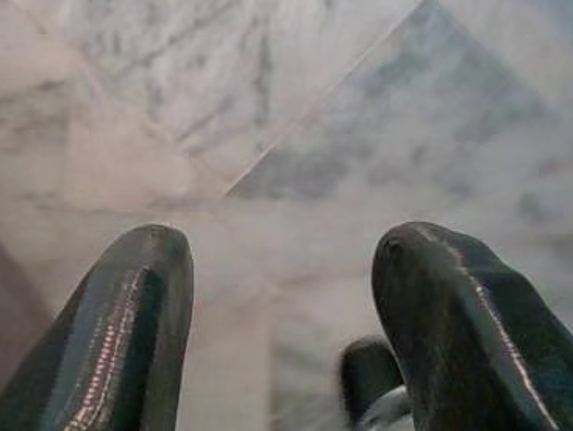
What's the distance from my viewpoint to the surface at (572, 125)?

64.5 centimetres

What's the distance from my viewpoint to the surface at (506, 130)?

64.5 centimetres

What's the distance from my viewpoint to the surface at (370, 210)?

64.5 centimetres

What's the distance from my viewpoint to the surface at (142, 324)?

7.3 centimetres

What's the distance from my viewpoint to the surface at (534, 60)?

64.6 centimetres

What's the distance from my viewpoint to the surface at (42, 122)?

65.0 centimetres

